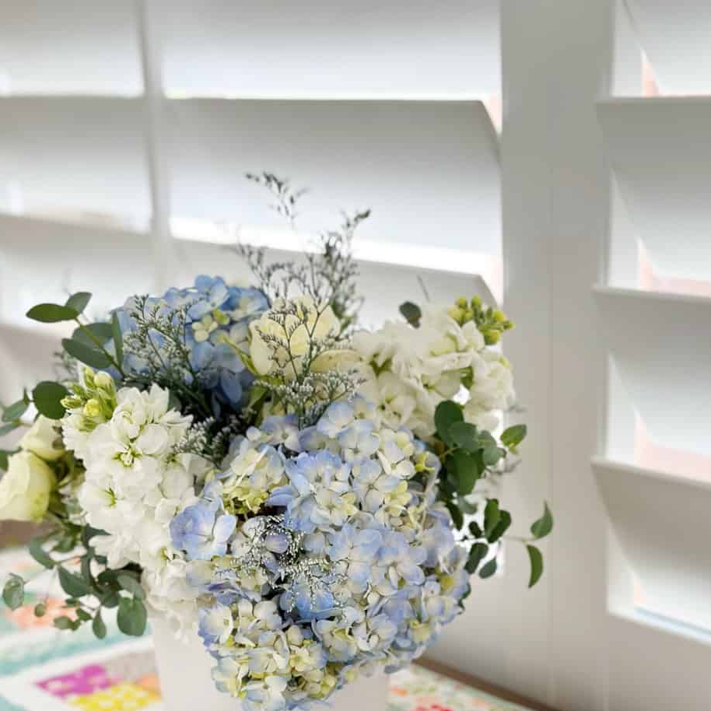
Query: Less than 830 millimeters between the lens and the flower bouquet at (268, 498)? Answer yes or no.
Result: no
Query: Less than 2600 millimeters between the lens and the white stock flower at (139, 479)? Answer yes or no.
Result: yes
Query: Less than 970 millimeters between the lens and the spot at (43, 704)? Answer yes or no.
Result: no
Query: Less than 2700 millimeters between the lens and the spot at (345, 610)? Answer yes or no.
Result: yes
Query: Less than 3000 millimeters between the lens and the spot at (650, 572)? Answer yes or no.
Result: yes
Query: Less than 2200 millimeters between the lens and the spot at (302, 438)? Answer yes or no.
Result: yes
